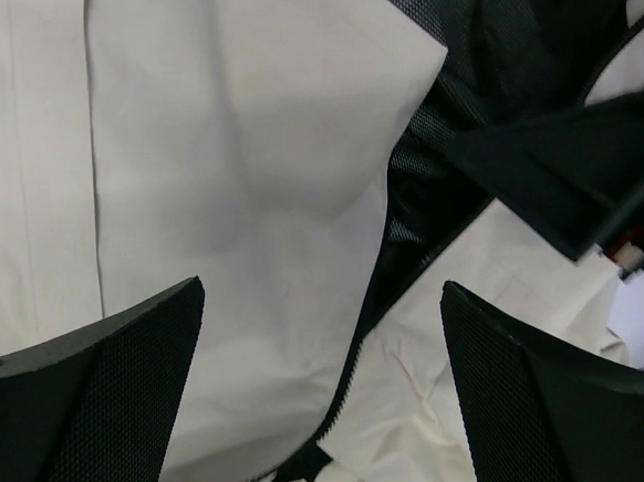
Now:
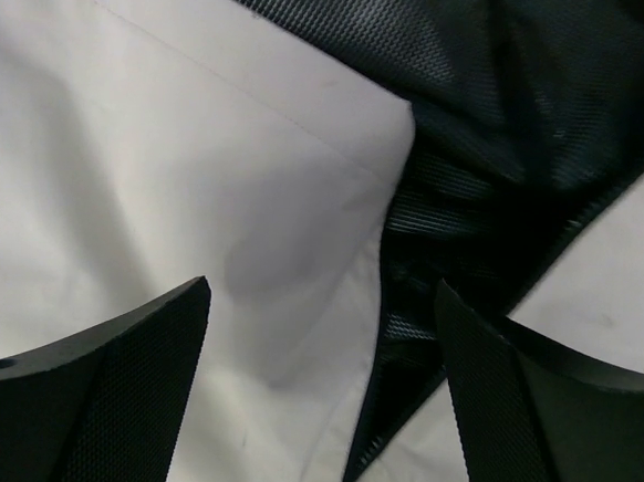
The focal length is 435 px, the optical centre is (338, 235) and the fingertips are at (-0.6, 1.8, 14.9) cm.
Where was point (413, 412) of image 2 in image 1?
[403, 292]
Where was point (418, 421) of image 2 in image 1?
[407, 298]
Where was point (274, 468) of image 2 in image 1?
[309, 316]
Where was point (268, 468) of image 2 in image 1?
[304, 316]
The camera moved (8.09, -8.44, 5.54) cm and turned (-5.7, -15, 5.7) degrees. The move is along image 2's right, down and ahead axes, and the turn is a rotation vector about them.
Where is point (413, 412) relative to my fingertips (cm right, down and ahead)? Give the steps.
Same point in image 1: (403, 292)
Lens distortion: small
With the camera's turn undone = (403, 292) rotated by (5.7, 15, -5.7) degrees = (530, 238)
Parallax in y = 238 - 412 = -174 px
Pixels from centre = 238 - 235 = 3 px
Depth = (focal length * move down - pixels from centre * move ahead) / parallax = (435 * (-8.44) - 3 * 5.54) / (-174) = (-3671.4 - 16.62) / (-174) = -3688.02 / (-174) = 21.2 cm
Right of the camera ≈ 3.7 cm
Down from the camera ≈ 8.8 cm
Offset = (right, down, depth) - fingertips = (3.7, 8.8, 21.2) - (-0.6, 1.8, 14.9) = (4.3, 7.0, 6.3) cm
Would closing now pinch that exact spot? no
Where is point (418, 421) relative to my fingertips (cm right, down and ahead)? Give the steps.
Same point in image 1: (407, 298)
Lens distortion: small
With the camera's turn undone = (407, 298) rotated by (5.7, 15, -5.7) degrees = (535, 244)
Parallax in y = 244 - 421 = -177 px
Pixels from centre = 244 - 235 = 9 px
Depth = (focal length * move down - pixels from centre * move ahead) / parallax = (435 * (-8.44) - 9 * 5.54) / (-177) = (-3671.4 - 49.86) / (-177) = -3721.26 / (-177) = 21.0 cm
Right of the camera = (x - centre x) * depth / focal length = (418 - 338) * 21.0 / 435 = 3.9 cm
Down from the camera = (y - centre y) * depth / focal length = (421 - 235) * 21.0 / 435 = 9.0 cm
Offset = (right, down, depth) - fingertips = (3.9, 9.0, 21.0) - (-0.6, 1.8, 14.9) = (4.5, 7.2, 6.1) cm
Would closing now pinch that exact spot? no
